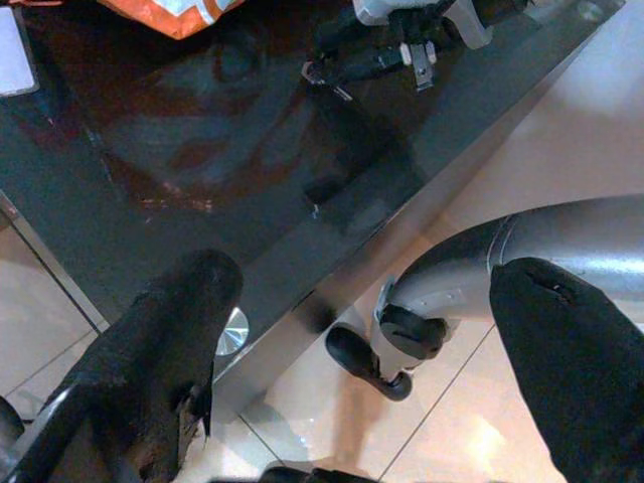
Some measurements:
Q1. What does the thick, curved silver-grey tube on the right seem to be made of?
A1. Metal

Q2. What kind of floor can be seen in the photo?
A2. Shiny, light-coloured tiles

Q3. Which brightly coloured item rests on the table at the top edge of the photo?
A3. An orange packet or bag

Q4. Say the depth of the point at [406, 145].
A4. 0.286 metres.

